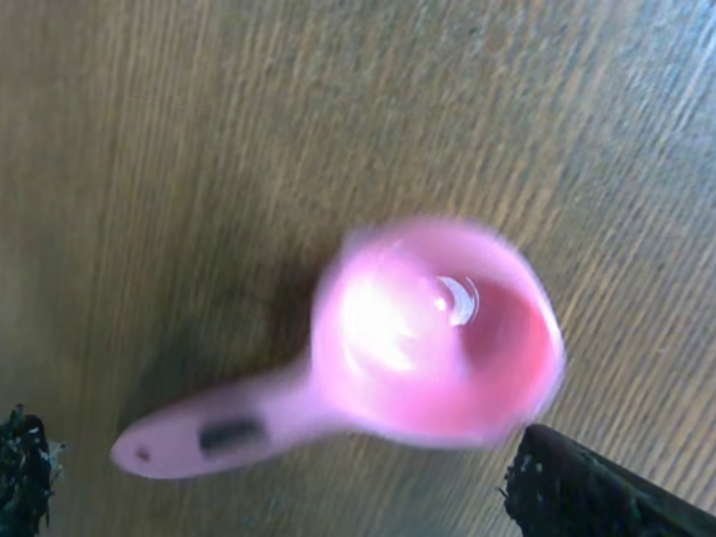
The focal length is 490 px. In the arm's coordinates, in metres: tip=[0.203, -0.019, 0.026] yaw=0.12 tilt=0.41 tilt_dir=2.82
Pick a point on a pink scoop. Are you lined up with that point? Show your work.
Pink scoop: at (428, 370)
Where the gripper would land: (334, 371)
Error right in the picture ≈ 0.023 m
Error up in the picture ≈ 0.006 m
Picture right, in the arm's axes = (cos(yaw), sin(yaw)) = (cos(0.12), sin(0.12)) = (0.993, 0.120)
Picture up, in the arm's axes = (-sin(yaw), cos(yaw)) = (-0.120, 0.993)
Move = error right × picture right + error up × picture up = 0.023 × (0.993, 0.120) + 0.006 × (-0.120, 0.993) = (0.022, 0.009) m
Target = tip + move = (0.203, -0.019) + (0.022, 0.009) = (0.225, -0.010) m
Length of the move = √(0.022² + 0.009²) = 0.024 m
Lined up (within 0.02 m)? 0.024 ≥ 0.02, so no
